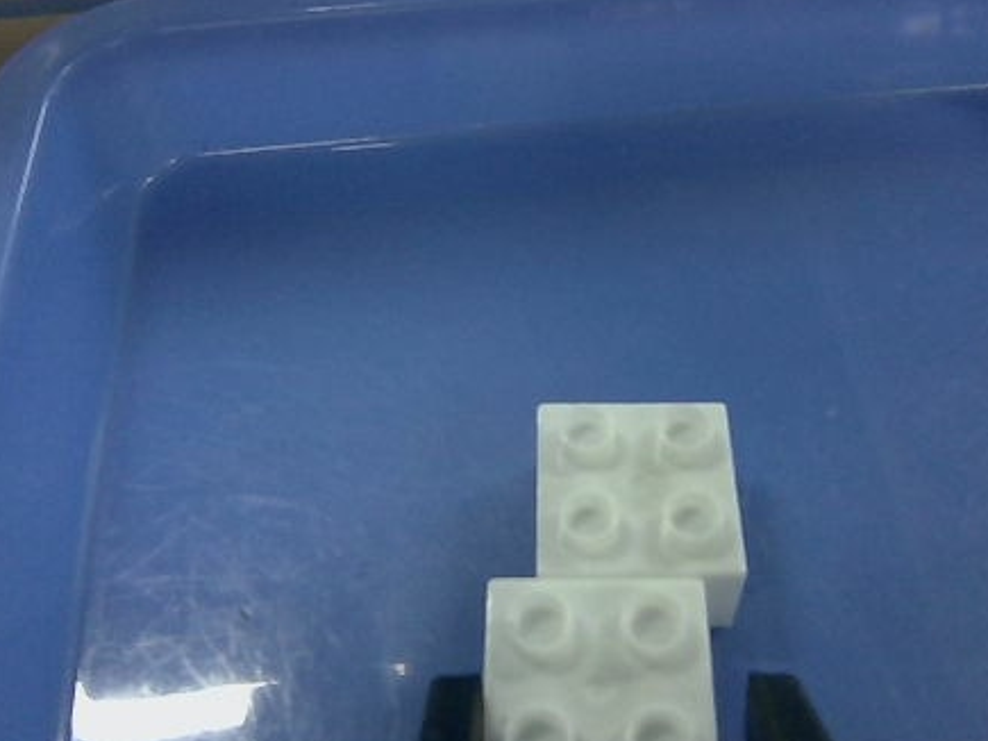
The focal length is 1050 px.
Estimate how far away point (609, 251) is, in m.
0.227
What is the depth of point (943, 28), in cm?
24.8
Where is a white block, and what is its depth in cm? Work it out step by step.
Pixel: (600, 669)
Edge pixels: (484, 705), (712, 705)
Size in pixels = 712 - 484 = 228 px
Real size: about 3.1 cm
Depth = focal length * real size / size in pixels = 1050 * 3.1 / 228 = 14.3 cm
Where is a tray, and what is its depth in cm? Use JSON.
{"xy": [907, 198], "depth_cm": 23.5}
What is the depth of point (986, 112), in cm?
25.3
